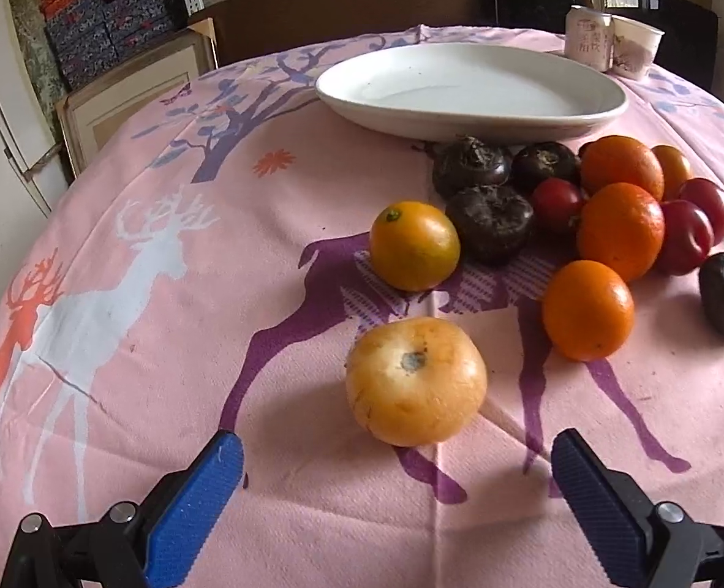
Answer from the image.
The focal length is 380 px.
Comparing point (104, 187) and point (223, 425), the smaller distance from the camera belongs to point (223, 425).
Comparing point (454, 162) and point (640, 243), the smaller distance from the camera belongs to point (640, 243).
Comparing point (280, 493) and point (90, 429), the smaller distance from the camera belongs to point (280, 493).
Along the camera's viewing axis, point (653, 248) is 12 centimeters out.
